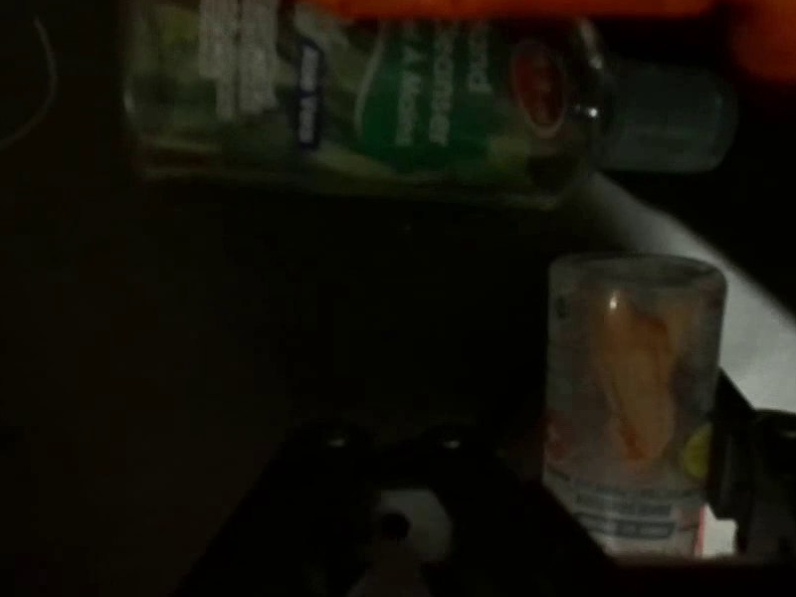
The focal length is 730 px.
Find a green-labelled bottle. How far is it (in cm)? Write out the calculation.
Pixel: (398, 102)
Opposite edges: (124, 66), (735, 124)
Apparent size = √((735 - 124)² + (124 - 66)²) = 614 px
Real size ≈ 11.5 cm
Depth = focal length × real size / apparent size = 730 × 11.5 / 614 = 13.7 cm
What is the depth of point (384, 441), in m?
0.167
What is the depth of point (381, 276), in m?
0.159
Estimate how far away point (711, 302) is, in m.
0.137
